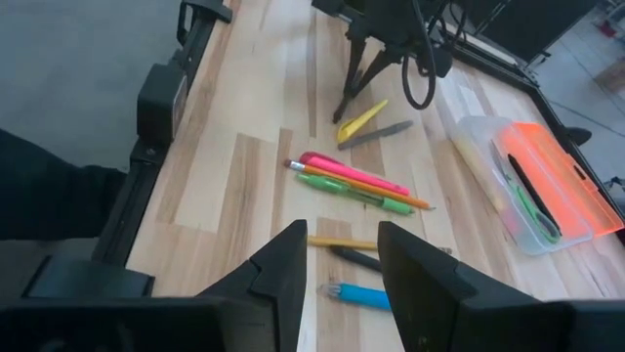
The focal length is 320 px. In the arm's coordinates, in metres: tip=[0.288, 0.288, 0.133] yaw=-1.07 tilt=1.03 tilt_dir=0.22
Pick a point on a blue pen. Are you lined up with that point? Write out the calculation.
Blue pen: at (363, 296)
Where the gripper would land if it went straight down: (239, 317)
Offset right in the image: about 0.099 m
Offset up in the image: about 0.023 m
Image right, in the arm's axes = (cos(yaw), sin(yaw)) = (cos(-1.07), sin(-1.07)) = (0.480, -0.877)
Image up, in the arm's axes = (-sin(yaw), cos(yaw)) = (0.877, 0.480)
Move = offset right * image right + offset up * image up = 0.099 * (0.480, -0.877) + 0.023 * (0.877, 0.480) = (0.068, -0.076) m
Target = tip + move = (0.288, 0.288) + (0.068, -0.076) = (0.356, 0.212) m
Distance to move = sqrt(0.068^2 + (-0.076)^2) = 0.102 m
Lined up (within 0.02 m)? 0.102 >= 0.02, so no
